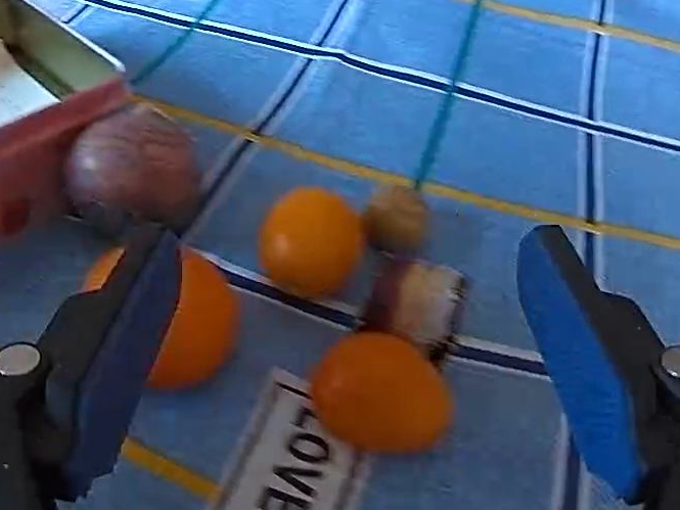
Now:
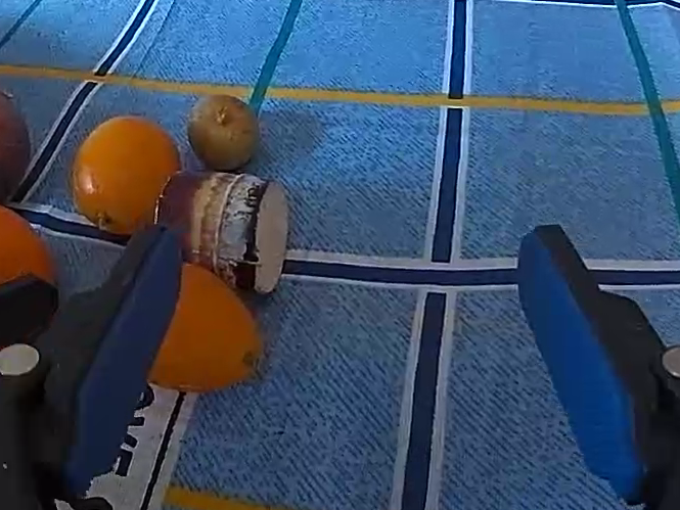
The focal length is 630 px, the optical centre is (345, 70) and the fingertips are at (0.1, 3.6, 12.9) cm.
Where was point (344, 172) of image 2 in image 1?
[498, 272]
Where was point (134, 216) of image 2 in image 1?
[323, 286]
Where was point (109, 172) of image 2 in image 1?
[306, 242]
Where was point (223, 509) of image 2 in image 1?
out of view
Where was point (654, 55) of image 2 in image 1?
out of view
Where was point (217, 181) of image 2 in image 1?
[424, 269]
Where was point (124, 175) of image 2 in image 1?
[320, 248]
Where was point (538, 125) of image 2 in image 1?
[656, 257]
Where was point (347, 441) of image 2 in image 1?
[507, 503]
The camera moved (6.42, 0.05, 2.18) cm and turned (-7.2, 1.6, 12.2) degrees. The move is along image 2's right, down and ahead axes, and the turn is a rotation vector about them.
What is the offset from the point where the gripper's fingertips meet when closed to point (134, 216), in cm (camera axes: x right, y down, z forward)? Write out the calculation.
Same point in image 1: (323, 286)
Lens distortion: significant, but it mostly cancels in the depth
Without the rotation = (323, 286) rotated by (7.2, -1.6, -12.2) degrees = (343, 203)
Disparity in x = 343 − 134 = 209 px
Pixels from centre = 343 − 345 = -2 px
Depth = (focal length × move right − pixels from centre × move ahead) / disparity = (630 × 6.42 − (-2) × 2.18) / 209 = (4044.6 − (-4.36)) / 209 = 4048.96 / 209 = 19.4 cm
Right of the camera ≈ -6.9 cm
Down from the camera ≈ 4.7 cm
From the fingertips = (right, down, depth) − fingertips = (-6.9, 4.7, 19.4) − (0.1, 3.6, 12.9) = (-7.0, 1.1, 6.5) cm
Would closing now pinch that exact spot? no
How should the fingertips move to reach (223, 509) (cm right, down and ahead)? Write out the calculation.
Same point in image 1: out of view, so can't triangulate
Depth by eye ≈ 12.1 cm
Right of the camera ≈ -2.9 cm
Down from the camera ≈ 10.5 cm
From the fingertips = (right, down, depth) − fingertips = (-2.9, 10.5, 12.1) − (0.1, 3.6, 12.9) = (-3.0, 6.9, -0.8) cm
Would closing now pinch that exact spot? no
